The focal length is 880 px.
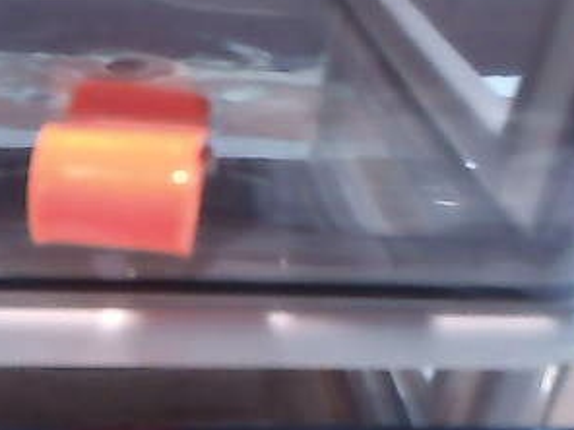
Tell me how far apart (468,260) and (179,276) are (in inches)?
1.40

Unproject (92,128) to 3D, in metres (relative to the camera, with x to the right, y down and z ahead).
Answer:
(-0.019, -0.009, 0.087)

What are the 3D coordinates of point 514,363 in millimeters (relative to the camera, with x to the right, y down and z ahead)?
(29, 19, 113)

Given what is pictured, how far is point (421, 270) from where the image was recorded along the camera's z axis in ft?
0.360

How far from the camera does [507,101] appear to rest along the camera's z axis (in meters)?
0.102

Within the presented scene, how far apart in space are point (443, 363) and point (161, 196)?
0.046 meters

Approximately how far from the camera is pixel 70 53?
93mm

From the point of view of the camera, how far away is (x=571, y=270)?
113 mm

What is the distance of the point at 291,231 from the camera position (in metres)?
0.105

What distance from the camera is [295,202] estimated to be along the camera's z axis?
104mm

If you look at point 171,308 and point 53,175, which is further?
point 171,308

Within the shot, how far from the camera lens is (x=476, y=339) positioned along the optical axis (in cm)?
11.2

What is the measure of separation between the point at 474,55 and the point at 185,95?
0.103 feet

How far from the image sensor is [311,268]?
10.8 centimetres

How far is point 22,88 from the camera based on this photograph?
0.093m

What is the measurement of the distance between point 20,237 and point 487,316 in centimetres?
5.8

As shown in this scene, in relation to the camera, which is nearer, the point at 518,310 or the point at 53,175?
the point at 53,175

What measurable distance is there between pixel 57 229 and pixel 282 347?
0.035 m

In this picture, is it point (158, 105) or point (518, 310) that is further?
point (518, 310)

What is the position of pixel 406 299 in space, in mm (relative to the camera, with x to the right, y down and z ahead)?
(15, 11, 111)

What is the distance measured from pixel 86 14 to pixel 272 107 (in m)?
0.022
